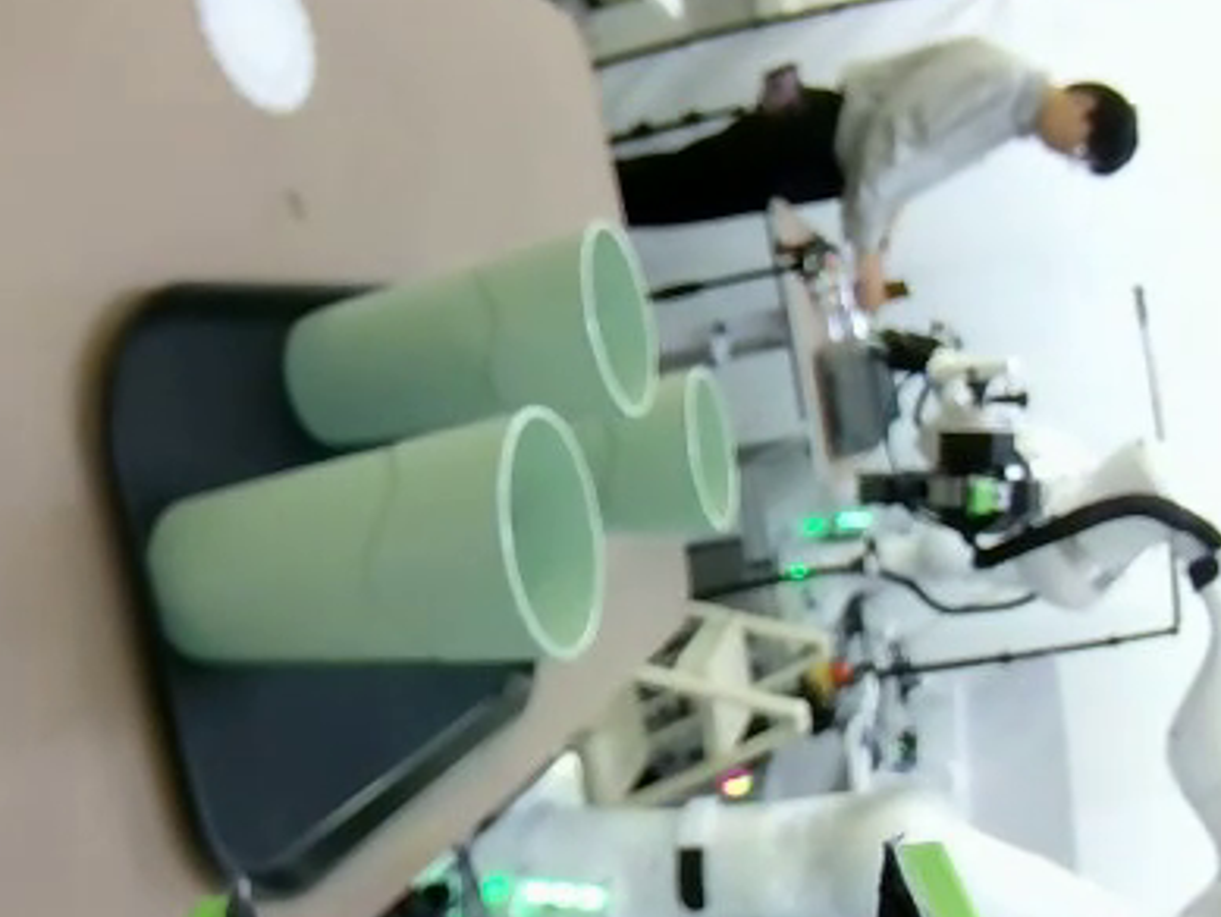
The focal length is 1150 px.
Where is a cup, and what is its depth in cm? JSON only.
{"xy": [437, 548], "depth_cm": 36.4}
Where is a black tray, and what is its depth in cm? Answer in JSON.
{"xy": [299, 755], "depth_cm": 50.4}
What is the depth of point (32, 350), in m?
0.396
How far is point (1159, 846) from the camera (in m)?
3.216
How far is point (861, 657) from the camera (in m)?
2.677
